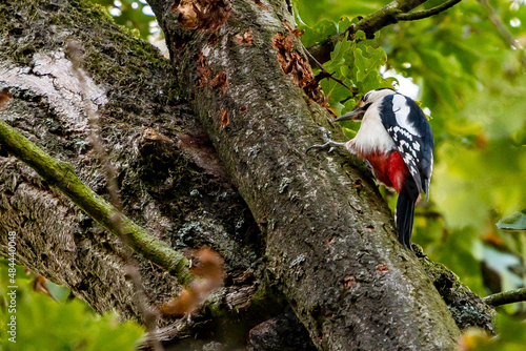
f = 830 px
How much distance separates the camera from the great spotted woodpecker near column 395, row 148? 39.8 inches.
